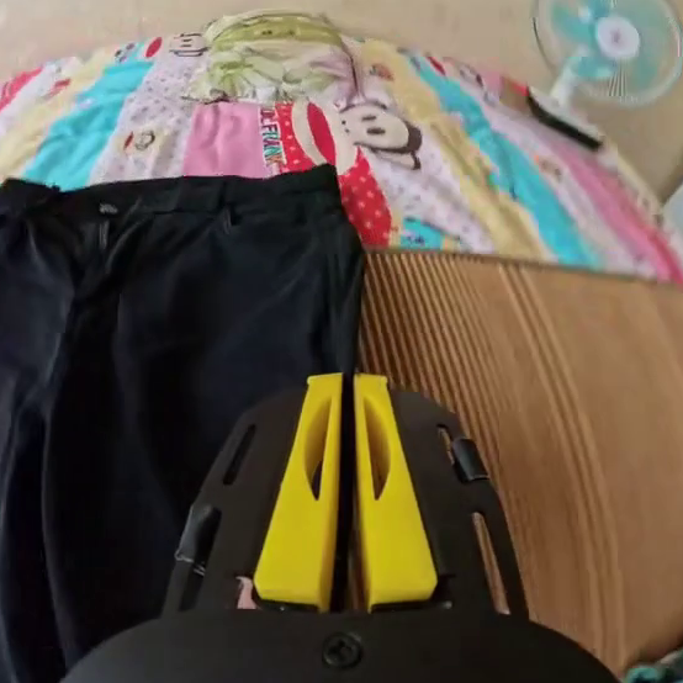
Which is the closer of the two, the point at (604,312) or the colourful cartoon bedsheet at (440,151)?
the point at (604,312)

closest to cam between the point at (297,525) and the point at (467,271)?
the point at (297,525)

How far off is the point at (531,529) from whoever took this picture?
21.0 cm

Between the point at (609,162) and the point at (612,361), which is at greater depth?
the point at (609,162)

So how far is the colourful cartoon bedsheet at (440,151) from the point at (467,271)?
22.0 cm

